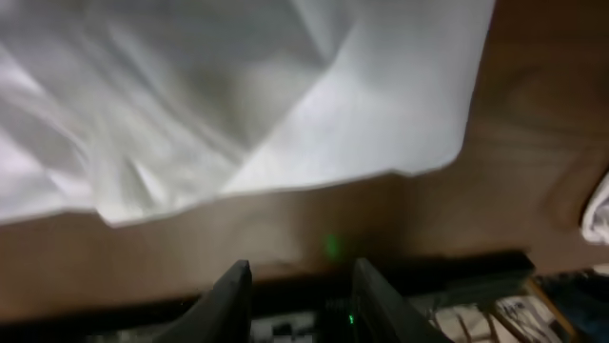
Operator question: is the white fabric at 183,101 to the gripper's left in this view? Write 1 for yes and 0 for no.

1

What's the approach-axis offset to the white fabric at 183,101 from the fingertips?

about 8.7 cm

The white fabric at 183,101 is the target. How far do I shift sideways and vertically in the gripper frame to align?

left: 6.1 cm / up: 3.7 cm

